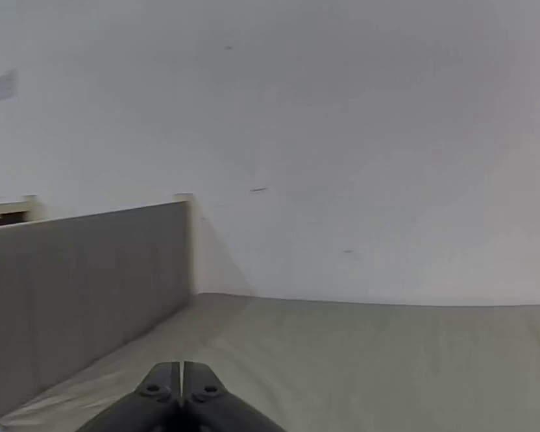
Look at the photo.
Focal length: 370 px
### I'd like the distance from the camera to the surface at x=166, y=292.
1.14 metres.

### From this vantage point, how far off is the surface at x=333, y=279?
1.32 metres.

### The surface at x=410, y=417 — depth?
0.61 metres.

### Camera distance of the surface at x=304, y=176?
1.30 metres.

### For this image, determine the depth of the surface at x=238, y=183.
1.36 metres.

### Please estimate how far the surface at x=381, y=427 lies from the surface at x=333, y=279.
0.75 metres.

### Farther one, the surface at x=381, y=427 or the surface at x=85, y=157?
The surface at x=85, y=157.

